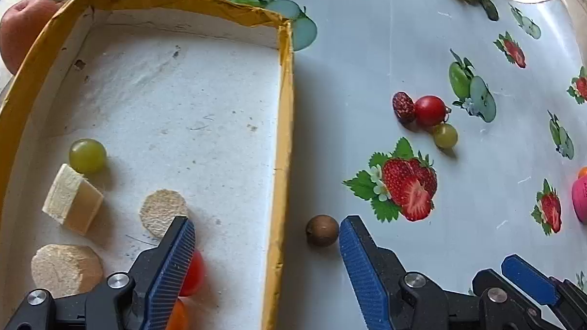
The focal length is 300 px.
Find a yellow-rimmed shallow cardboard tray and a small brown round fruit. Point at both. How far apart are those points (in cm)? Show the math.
Yellow-rimmed shallow cardboard tray: at (180, 79), depth: about 22.4 cm
Small brown round fruit: at (323, 229), depth: about 17.9 cm
Difference in the image plane: about 14.7 cm
Depth difference = 22.4 - 17.9 = 4.5 cm
Total distance = sqrt(difference in the image plane^2 + depth difference^2) = sqrt(14.7^2 + 4.5^2) = 15.4 cm
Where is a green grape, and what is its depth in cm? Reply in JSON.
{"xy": [86, 153], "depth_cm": 16.8}
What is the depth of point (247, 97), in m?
0.23
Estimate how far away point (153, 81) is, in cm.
21.9
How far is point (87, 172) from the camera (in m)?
0.17
